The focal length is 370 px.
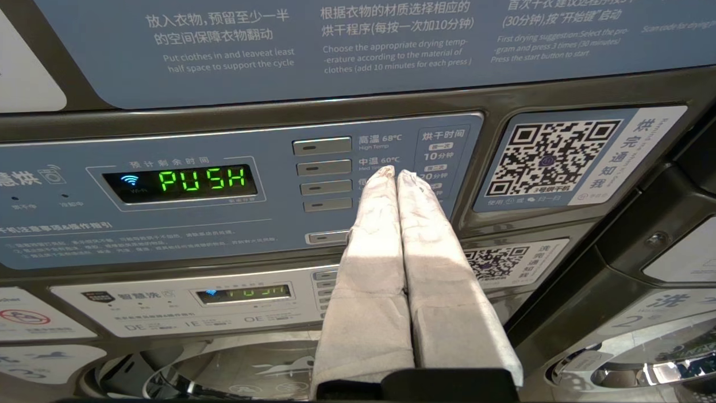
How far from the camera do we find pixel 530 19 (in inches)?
5.85

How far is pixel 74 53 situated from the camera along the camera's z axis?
0.135 meters

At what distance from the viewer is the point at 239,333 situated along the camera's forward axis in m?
0.365

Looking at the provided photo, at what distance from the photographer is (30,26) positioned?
0.416ft

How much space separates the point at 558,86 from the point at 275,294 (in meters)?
0.244

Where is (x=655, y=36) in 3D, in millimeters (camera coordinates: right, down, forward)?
(129, -72, 163)

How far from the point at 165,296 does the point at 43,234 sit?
0.099 m

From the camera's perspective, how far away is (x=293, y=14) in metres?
0.134

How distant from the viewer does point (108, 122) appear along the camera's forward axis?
0.159m

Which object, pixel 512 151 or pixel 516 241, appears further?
pixel 516 241

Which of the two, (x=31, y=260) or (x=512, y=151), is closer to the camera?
(x=512, y=151)

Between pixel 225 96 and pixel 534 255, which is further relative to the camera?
pixel 534 255

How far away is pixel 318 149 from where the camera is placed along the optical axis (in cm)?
18.4

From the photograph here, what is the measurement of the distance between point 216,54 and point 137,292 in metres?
0.218

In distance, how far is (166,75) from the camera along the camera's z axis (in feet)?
0.478

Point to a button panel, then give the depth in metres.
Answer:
(234,186), 0.198 metres

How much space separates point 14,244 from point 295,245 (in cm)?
16.0

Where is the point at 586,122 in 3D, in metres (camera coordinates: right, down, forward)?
(0.123, -0.043, 0.202)
